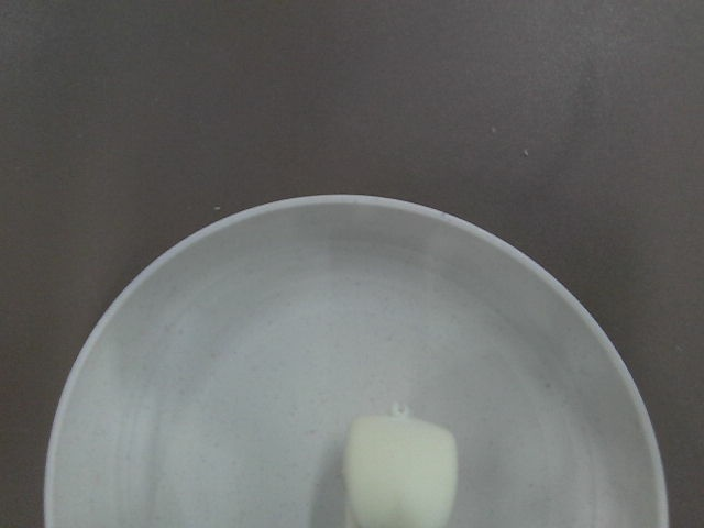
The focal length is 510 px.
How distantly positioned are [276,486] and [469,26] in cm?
18.9

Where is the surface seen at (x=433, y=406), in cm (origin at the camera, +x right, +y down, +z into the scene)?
(2.9, 5.2, 18.3)

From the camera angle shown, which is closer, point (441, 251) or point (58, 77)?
point (441, 251)

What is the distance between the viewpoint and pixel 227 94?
0.207 metres

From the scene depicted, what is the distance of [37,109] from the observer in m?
0.218

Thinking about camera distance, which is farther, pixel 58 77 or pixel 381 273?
pixel 58 77

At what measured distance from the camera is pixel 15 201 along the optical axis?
216 mm

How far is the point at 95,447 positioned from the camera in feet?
0.586

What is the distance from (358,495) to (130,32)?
0.204 meters

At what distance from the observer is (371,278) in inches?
7.34

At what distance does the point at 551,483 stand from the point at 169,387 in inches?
5.50

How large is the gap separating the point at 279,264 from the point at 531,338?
9.3 cm

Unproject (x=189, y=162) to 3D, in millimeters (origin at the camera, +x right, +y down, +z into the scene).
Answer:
(-67, -41, 207)

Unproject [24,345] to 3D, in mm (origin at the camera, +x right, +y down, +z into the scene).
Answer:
(-136, 35, 210)

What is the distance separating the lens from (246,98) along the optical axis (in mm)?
206

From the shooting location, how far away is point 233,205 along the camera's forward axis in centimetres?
20.4

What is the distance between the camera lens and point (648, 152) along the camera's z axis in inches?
7.31

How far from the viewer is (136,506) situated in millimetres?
182

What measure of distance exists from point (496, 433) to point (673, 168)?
0.115 m

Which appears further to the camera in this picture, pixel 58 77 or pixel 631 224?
pixel 58 77

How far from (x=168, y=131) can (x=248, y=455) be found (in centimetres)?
13.3
